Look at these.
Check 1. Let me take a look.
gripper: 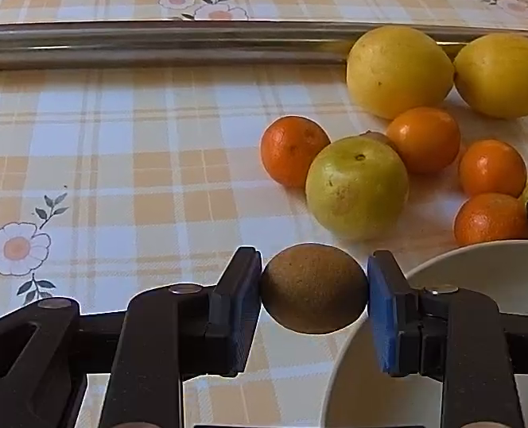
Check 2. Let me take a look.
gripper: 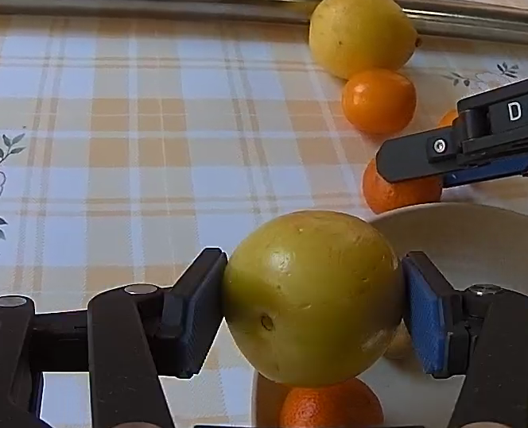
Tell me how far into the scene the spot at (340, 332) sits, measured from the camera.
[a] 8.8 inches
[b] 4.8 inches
b
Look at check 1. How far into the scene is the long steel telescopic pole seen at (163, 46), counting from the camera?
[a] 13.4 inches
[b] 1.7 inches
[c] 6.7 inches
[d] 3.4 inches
a
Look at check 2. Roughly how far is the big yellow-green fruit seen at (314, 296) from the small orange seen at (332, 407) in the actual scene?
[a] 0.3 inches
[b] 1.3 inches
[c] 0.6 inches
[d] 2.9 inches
d
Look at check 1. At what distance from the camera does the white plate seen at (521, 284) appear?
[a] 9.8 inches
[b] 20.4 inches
a
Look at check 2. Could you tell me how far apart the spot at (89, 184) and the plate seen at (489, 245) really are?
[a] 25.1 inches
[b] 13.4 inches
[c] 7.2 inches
c
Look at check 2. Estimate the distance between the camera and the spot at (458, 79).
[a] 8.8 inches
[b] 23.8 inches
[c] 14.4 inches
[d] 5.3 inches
c
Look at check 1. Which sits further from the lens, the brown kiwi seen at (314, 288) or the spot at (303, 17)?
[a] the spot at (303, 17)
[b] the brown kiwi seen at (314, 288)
a
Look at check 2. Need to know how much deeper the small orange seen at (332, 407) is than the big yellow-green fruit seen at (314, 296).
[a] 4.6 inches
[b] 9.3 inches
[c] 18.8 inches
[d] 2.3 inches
d
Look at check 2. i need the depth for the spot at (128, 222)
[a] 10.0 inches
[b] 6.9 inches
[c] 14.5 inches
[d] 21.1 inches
a
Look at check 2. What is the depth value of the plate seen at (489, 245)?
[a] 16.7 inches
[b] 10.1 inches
b
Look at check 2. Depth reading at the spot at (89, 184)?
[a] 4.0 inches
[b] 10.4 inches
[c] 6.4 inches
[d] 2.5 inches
b
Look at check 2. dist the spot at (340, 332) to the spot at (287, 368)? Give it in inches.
0.6 inches.
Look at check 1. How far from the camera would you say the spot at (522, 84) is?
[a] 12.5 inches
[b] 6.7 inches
a
